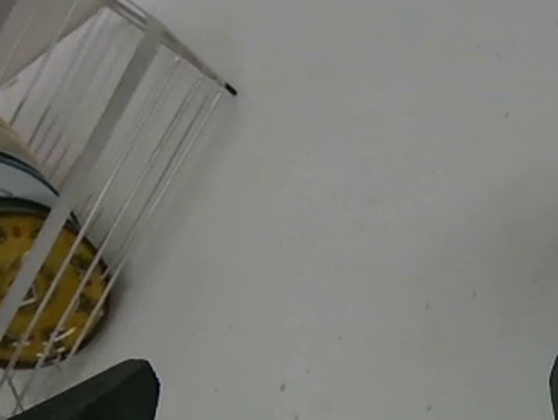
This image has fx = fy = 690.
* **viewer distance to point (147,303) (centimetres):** 62.6
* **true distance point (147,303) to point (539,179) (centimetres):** 36.7
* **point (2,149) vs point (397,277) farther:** point (2,149)
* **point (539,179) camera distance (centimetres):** 39.9
